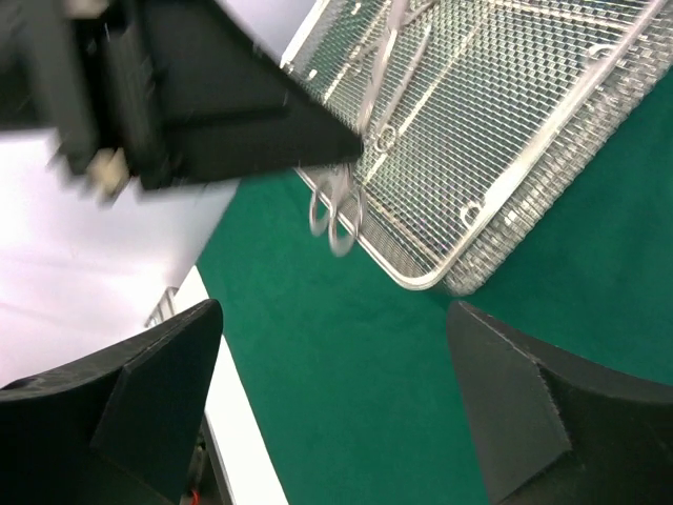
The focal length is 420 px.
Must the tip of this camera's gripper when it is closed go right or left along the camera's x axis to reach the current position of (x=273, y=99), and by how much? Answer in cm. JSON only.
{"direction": "left", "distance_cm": 1.9}

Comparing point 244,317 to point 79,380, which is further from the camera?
point 244,317

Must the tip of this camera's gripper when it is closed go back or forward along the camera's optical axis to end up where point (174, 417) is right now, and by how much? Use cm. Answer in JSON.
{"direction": "back", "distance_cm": 4.3}

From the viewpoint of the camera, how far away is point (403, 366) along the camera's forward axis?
337 mm

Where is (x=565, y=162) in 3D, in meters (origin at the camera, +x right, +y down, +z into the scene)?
(0.147, -0.057, 0.262)

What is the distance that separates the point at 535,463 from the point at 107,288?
0.69 metres

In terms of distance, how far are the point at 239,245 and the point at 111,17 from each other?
18.07 inches

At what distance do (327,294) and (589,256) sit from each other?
9.28 inches

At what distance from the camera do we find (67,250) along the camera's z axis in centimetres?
58.1

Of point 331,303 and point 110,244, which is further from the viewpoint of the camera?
point 110,244

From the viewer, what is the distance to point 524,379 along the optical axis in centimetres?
8.6

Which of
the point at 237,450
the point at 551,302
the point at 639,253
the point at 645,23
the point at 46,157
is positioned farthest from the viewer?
the point at 46,157

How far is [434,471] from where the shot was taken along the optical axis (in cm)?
29.5

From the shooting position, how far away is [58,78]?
4.16 inches

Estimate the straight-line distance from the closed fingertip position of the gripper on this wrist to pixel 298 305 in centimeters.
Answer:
30.3

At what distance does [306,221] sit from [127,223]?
297 millimetres

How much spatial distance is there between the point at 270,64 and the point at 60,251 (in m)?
0.57

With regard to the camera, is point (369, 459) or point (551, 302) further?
point (369, 459)

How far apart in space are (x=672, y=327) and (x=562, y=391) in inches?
8.40

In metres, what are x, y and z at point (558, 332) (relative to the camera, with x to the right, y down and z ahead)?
(0.144, 0.052, 0.263)

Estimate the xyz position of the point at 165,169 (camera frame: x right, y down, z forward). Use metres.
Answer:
(-0.054, -0.026, 0.133)

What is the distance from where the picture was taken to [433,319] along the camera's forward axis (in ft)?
1.08

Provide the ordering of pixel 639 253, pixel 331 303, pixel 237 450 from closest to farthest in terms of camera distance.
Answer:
pixel 639 253
pixel 331 303
pixel 237 450

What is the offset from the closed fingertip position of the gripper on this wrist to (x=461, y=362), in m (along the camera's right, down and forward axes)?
(0.043, 0.016, -0.019)

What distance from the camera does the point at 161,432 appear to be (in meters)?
0.10

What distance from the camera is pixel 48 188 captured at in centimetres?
52.6

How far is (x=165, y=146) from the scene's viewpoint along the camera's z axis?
13.5 centimetres
